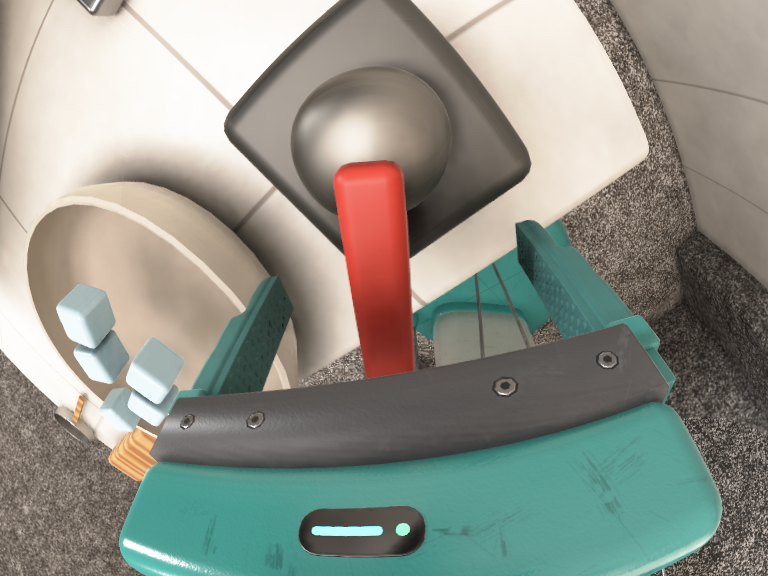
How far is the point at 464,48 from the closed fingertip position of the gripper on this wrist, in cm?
14.1

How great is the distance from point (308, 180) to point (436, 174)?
40mm

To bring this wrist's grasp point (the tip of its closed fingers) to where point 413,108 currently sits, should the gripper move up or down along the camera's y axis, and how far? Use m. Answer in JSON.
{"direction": "up", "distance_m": 0.041}

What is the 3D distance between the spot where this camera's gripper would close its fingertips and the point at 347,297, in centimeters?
12.5

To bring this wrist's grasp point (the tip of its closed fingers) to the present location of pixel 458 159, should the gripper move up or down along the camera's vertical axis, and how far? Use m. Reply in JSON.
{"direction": "up", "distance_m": 0.038}

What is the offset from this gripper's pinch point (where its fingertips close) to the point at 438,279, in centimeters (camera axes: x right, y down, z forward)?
(3.6, 0.3, 10.5)

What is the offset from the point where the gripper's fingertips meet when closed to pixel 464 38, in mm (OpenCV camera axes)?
(42, -139, 9)

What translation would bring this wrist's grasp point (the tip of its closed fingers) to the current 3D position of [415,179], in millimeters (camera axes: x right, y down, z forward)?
(3, -23, -55)

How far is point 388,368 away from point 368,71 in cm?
10.3

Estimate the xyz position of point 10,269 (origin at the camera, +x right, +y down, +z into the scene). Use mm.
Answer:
(-543, -27, 280)

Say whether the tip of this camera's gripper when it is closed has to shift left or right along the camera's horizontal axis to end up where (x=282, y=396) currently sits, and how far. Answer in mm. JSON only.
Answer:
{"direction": "left", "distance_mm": 28}

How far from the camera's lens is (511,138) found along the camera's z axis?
112 millimetres

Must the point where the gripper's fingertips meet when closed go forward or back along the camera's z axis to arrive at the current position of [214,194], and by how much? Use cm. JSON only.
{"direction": "forward", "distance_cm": 7.3}

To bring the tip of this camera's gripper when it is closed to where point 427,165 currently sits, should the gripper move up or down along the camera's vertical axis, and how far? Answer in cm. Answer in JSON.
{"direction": "up", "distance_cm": 2.7}

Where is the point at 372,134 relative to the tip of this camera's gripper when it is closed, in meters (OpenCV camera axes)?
(-0.009, -0.033, -0.064)

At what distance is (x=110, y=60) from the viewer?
160 mm

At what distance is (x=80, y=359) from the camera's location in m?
0.189

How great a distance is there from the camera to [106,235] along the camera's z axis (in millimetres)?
238

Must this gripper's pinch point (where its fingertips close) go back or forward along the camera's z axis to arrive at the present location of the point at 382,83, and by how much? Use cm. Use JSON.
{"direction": "back", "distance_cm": 6.9}

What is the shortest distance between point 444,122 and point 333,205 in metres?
0.043
